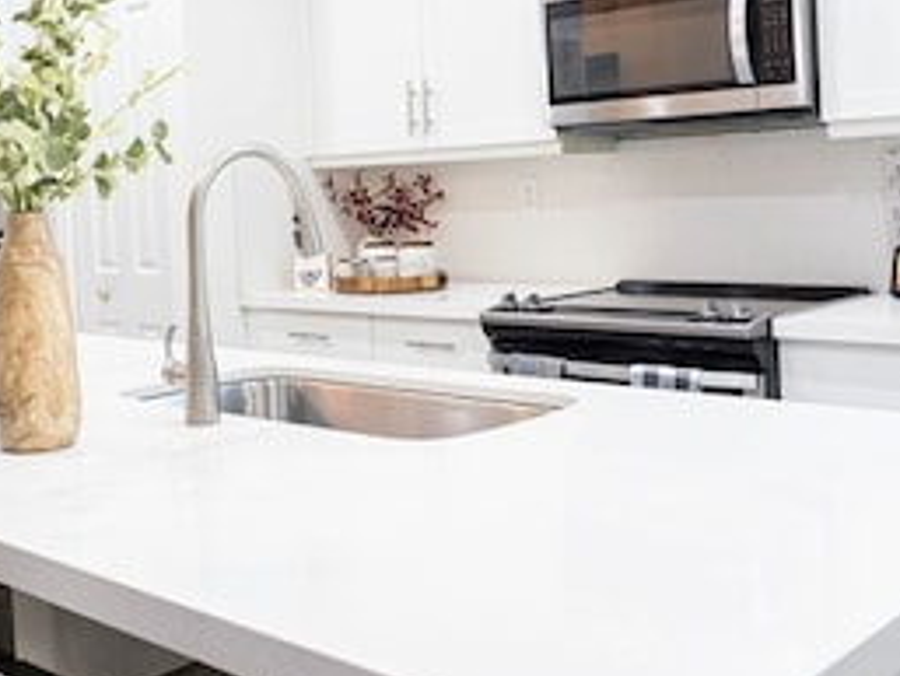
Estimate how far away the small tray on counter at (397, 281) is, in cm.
395.9
